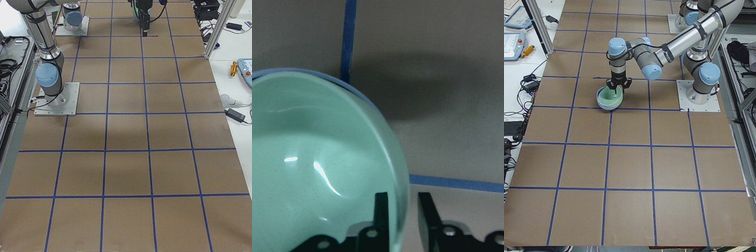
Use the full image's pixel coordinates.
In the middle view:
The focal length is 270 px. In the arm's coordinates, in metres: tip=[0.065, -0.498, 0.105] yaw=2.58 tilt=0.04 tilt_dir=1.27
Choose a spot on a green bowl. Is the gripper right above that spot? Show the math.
Green bowl: at (303, 169)
Going straight down, the gripper lands at: (401, 203)
Offset right in the image: about -0.082 m
Offset up in the image: about -0.004 m
Image right, in the arm's axes = (cos(yaw), sin(yaw)) = (cos(2.58), sin(2.58)) = (-0.846, 0.533)
Image up, in the arm's axes = (-sin(yaw), cos(yaw)) = (-0.533, -0.846)
Move = offset right * image right + offset up * image up = -0.082 * (-0.846, 0.533) + (-0.004) * (-0.533, -0.846) = (0.072, -0.040) m
Goal = tip + move = (0.065, -0.498) + (0.072, -0.040) = (0.137, -0.538) m
Length of the move = sqrt(0.072^2 + (-0.040)^2) = 0.082 m
Lined up (within 0.02 m)? 0.082 >= 0.02, so no
